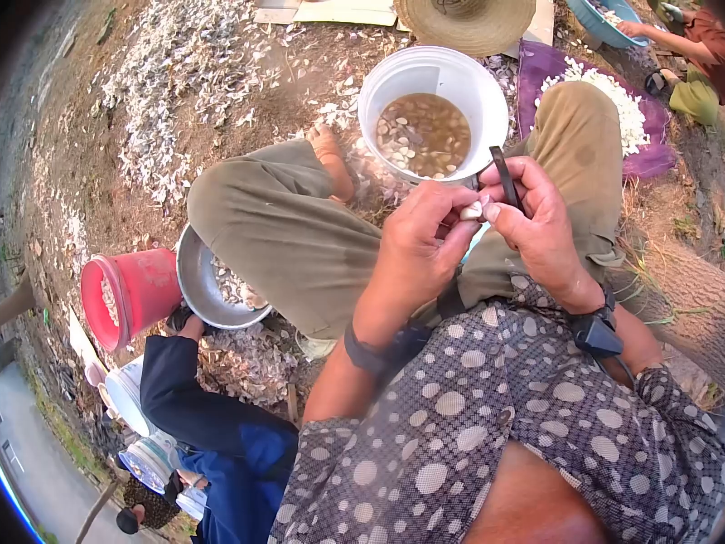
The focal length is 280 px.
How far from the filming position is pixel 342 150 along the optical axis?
0.757 meters

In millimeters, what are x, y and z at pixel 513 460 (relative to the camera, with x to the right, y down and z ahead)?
(104, 132, 141)

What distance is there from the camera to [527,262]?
220mm

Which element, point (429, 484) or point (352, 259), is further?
point (352, 259)

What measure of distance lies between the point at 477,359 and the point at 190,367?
803 mm

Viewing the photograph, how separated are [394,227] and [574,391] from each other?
0.713ft

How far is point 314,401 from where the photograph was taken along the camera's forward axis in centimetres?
33.5

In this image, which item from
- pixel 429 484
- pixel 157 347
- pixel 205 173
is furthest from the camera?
pixel 157 347

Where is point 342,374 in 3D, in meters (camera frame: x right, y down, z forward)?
(-0.024, 0.120, 0.312)

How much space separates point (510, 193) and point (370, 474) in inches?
11.04

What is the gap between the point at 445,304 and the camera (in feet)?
1.100

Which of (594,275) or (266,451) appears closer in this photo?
(594,275)

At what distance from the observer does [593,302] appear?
21.1 centimetres

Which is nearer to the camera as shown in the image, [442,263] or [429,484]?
[429,484]

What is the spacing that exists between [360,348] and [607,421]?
25.1 cm

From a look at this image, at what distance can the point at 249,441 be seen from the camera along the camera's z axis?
62.7cm

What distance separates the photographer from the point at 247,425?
2.105 feet

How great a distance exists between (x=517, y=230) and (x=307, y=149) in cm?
49.1

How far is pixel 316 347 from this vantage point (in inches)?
15.40

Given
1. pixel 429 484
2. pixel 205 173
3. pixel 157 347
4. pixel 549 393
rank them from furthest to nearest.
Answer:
pixel 157 347 → pixel 205 173 → pixel 549 393 → pixel 429 484

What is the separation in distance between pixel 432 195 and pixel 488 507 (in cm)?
24.2

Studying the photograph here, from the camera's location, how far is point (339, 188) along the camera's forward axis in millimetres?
689

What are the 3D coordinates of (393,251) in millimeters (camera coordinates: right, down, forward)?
(28, -19, 249)
